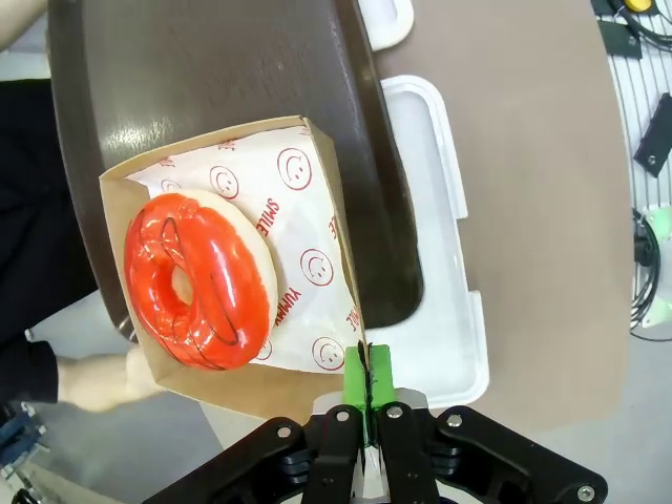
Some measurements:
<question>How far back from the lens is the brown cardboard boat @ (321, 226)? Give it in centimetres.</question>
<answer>It's roughly 15.5 centimetres from the lens.</answer>
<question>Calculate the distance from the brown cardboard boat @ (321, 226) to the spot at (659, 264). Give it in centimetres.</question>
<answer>Roughly 67.9 centimetres in a straight line.</answer>
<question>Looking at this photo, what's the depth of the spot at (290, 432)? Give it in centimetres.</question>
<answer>That's 9.7 centimetres.</answer>
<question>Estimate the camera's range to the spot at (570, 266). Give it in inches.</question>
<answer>Its depth is about 17.7 inches.</answer>
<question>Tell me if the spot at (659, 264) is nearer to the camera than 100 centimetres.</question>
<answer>yes</answer>
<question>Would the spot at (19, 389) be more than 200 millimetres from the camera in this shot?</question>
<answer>yes</answer>
